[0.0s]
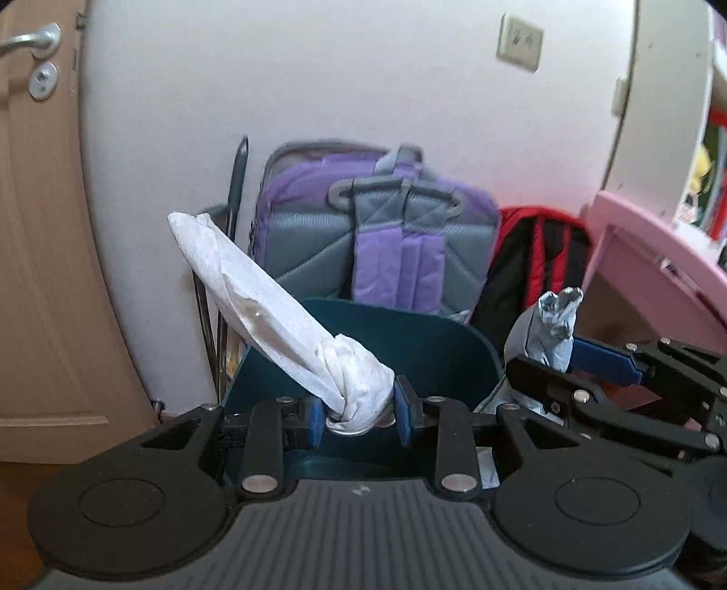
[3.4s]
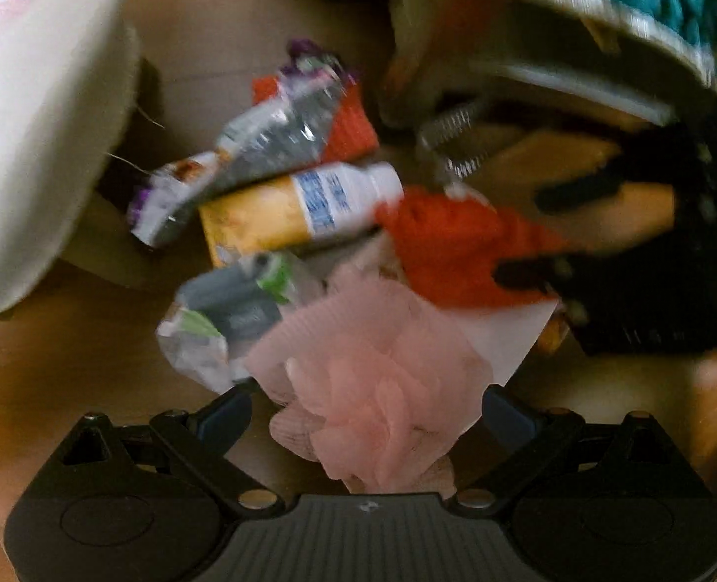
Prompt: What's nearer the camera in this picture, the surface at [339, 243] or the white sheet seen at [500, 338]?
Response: The nearer to the camera, of the surface at [339, 243] and the white sheet seen at [500, 338], is the white sheet seen at [500, 338].

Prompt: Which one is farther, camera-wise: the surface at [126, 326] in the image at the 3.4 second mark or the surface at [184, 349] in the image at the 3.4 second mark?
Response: Seen from the camera, of the surface at [126, 326] in the image at the 3.4 second mark and the surface at [184, 349] in the image at the 3.4 second mark the further one is the surface at [126, 326] in the image at the 3.4 second mark.

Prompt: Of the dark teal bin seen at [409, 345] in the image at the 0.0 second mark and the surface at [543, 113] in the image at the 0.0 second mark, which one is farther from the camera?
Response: Of the surface at [543, 113] in the image at the 0.0 second mark and the dark teal bin seen at [409, 345] in the image at the 0.0 second mark, the more remote from the camera is the surface at [543, 113] in the image at the 0.0 second mark.

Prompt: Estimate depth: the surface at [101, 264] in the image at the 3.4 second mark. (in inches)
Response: The photo places the surface at [101, 264] in the image at the 3.4 second mark at a depth of 8.0 inches.

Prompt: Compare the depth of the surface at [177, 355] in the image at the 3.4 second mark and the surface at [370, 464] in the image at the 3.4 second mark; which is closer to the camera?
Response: Between the surface at [177, 355] in the image at the 3.4 second mark and the surface at [370, 464] in the image at the 3.4 second mark, the one that comes first in depth is the surface at [370, 464] in the image at the 3.4 second mark.

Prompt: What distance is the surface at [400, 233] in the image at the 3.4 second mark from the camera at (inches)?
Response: The surface at [400, 233] in the image at the 3.4 second mark has a depth from the camera of 8.8 inches.

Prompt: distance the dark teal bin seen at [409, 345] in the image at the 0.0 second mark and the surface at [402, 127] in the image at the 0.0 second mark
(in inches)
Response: Measured point to point, the dark teal bin seen at [409, 345] in the image at the 0.0 second mark and the surface at [402, 127] in the image at the 0.0 second mark are 13.2 inches apart.

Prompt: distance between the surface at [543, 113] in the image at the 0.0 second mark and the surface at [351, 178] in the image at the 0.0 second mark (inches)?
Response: The surface at [543, 113] in the image at the 0.0 second mark and the surface at [351, 178] in the image at the 0.0 second mark are 16.5 inches apart.

